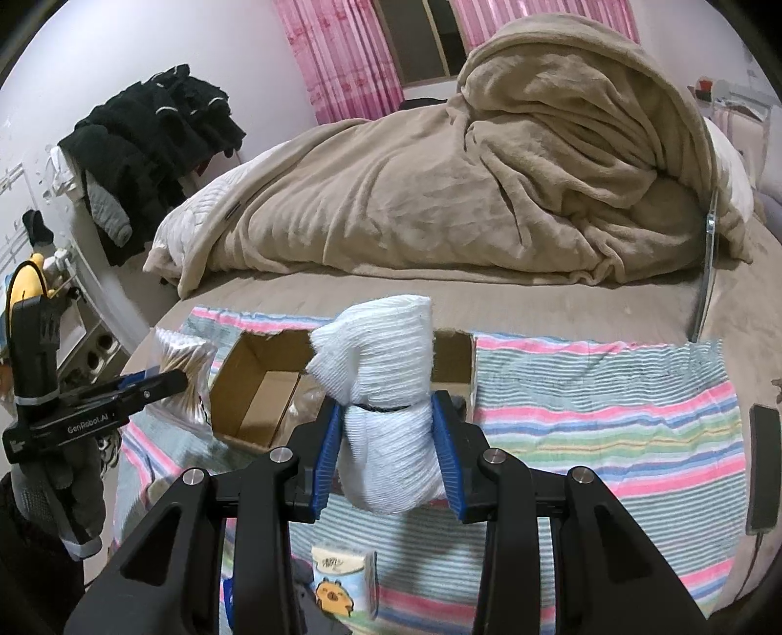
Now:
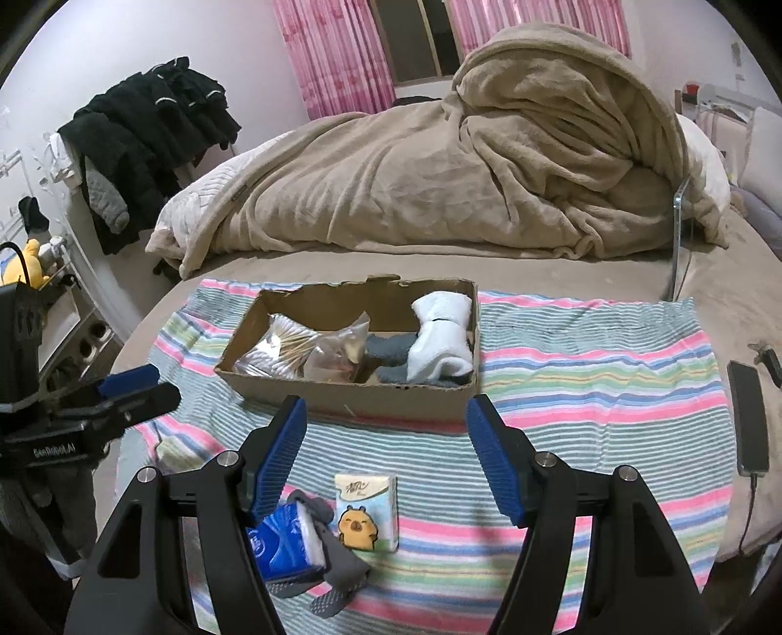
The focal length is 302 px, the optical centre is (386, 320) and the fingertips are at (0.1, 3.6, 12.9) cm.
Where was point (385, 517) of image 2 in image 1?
[360, 592]
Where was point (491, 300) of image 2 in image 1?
[497, 345]
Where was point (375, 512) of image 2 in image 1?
[350, 587]
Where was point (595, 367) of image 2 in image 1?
[608, 432]
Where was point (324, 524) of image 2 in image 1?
[305, 586]
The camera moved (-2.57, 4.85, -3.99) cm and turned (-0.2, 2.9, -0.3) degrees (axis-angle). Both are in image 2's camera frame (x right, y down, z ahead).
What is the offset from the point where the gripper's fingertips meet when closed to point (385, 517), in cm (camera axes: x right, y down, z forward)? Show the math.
In image 1: (360, 592)
Lens distortion: too large to triangulate
Depth by eye: about 18.7 cm
Right of the camera: about -0.1 cm
Down from the camera: about 14.4 cm
Offset = (right, down, depth) - fingertips = (-0.1, 14.4, 18.7) - (0.1, 3.6, 12.9) = (-0.2, 10.8, 5.8) cm
If I closed now, would that point be between the fingertips? no
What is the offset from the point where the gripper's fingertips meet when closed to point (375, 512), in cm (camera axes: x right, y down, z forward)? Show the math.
In image 1: (350, 587)
Lens distortion: too large to triangulate
Depth by eye: about 19.0 cm
Right of the camera: about -0.8 cm
Down from the camera: about 14.2 cm
Offset = (right, down, depth) - fingertips = (-0.8, 14.2, 19.0) - (0.1, 3.6, 12.9) = (-0.9, 10.6, 6.1) cm
If I closed now, would that point be between the fingertips? no
